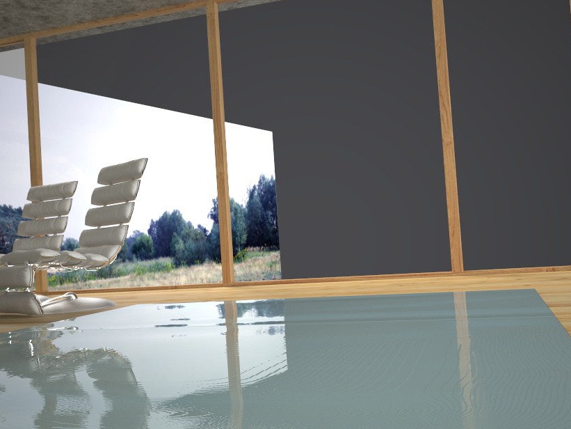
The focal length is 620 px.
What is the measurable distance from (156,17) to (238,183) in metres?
1.68

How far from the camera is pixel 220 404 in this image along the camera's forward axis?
4.27ft

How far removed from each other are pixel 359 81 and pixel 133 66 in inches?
81.1

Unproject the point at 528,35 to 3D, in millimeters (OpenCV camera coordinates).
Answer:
(1785, -1317, 4477)

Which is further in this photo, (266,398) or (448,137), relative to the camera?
(448,137)

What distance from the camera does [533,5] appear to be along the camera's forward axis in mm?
4472

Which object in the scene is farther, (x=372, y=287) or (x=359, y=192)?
(x=359, y=192)

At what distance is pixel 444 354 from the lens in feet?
5.43

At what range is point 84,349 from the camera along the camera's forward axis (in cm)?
223

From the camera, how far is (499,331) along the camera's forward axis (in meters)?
1.96

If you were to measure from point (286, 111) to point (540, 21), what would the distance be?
2.03 meters

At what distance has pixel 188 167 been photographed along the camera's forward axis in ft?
17.5

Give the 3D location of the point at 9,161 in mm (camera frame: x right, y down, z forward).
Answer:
(-9021, -1739, 20505)

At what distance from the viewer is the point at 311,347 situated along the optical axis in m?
1.93

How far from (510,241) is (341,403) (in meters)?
3.60

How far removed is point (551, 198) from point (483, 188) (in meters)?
0.48

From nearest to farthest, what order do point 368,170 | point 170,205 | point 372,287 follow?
point 372,287, point 368,170, point 170,205

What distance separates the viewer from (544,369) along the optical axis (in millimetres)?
1401

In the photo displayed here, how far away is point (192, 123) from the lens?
533cm

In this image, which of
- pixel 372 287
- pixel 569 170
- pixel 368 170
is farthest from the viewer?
pixel 368 170

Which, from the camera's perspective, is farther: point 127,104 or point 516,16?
point 127,104

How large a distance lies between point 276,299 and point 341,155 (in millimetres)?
1633

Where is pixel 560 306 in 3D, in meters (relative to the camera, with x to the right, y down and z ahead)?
(1.11, 0.37, 2.46)
